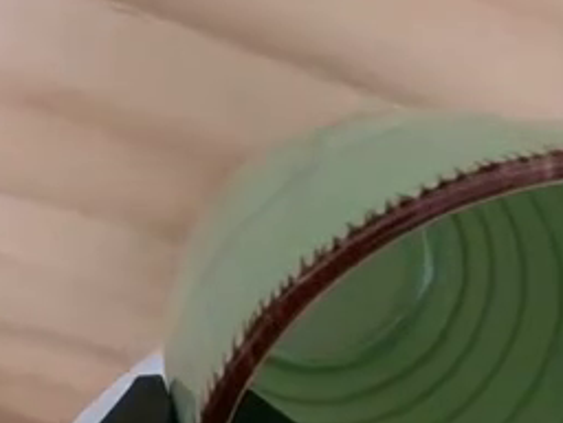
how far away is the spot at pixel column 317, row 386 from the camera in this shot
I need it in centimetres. 16.3 centimetres.
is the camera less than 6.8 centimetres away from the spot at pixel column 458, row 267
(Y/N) N.
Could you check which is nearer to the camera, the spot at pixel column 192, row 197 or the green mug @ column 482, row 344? The green mug @ column 482, row 344.
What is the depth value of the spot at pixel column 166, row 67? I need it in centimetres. 17.6 centimetres.
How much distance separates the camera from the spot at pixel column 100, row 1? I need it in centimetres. 16.9 centimetres.
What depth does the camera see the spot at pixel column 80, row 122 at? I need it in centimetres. 17.5 centimetres.
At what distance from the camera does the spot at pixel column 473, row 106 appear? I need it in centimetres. 19.1 centimetres.
